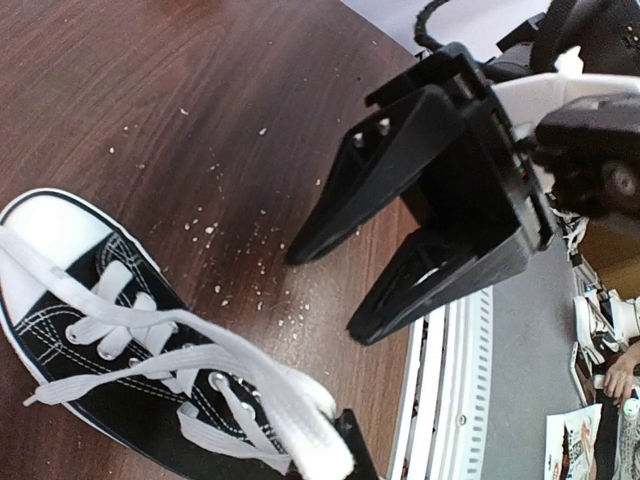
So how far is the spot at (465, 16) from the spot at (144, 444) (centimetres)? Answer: Around 70.2 centimetres, point to point.
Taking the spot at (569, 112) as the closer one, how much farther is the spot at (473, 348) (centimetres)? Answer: That's about 24.7 centimetres.
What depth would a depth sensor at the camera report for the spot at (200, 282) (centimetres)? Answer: It's about 20.0 centimetres away.
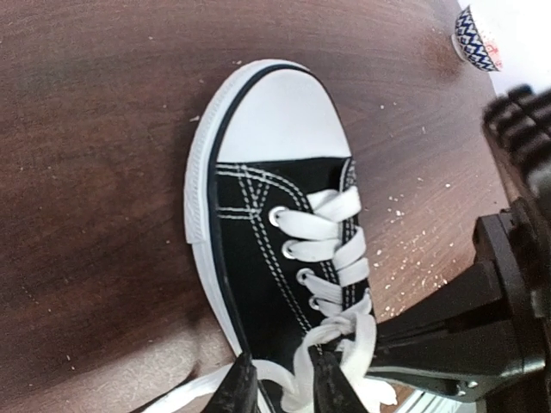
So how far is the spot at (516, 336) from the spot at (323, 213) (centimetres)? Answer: Around 9.2 centimetres, point to point.
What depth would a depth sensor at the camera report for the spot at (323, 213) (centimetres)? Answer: It's about 12.6 centimetres away.
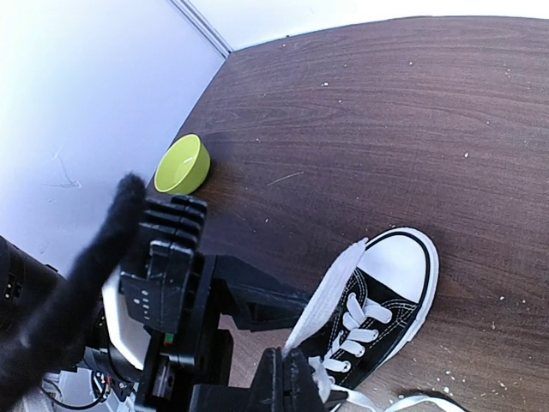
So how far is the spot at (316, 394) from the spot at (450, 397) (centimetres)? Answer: Around 21.0 centimetres, point to point.
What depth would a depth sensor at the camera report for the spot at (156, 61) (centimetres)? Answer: It's about 61.3 centimetres away.
